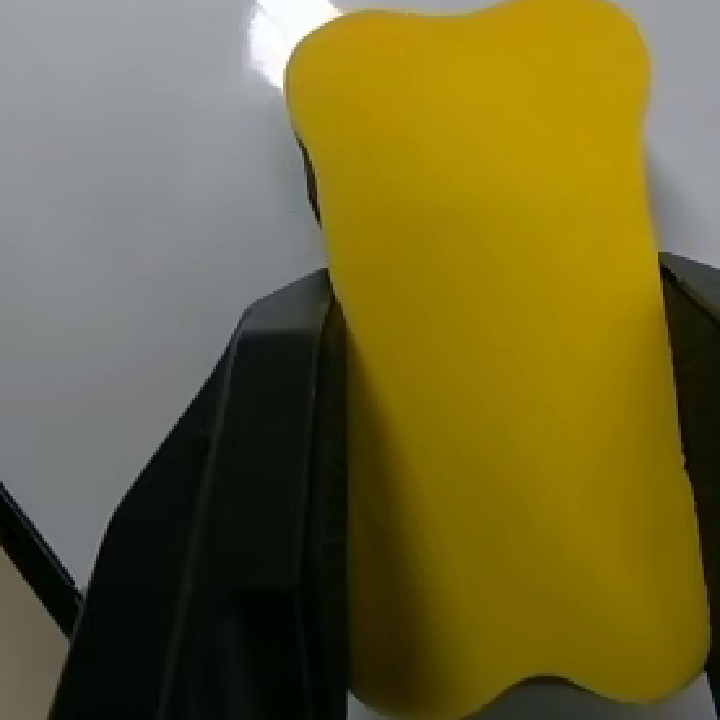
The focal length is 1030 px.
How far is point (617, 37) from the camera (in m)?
0.10
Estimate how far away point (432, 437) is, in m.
0.09
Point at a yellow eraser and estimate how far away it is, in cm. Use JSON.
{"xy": [521, 495], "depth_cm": 8.2}
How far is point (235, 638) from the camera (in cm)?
6.1
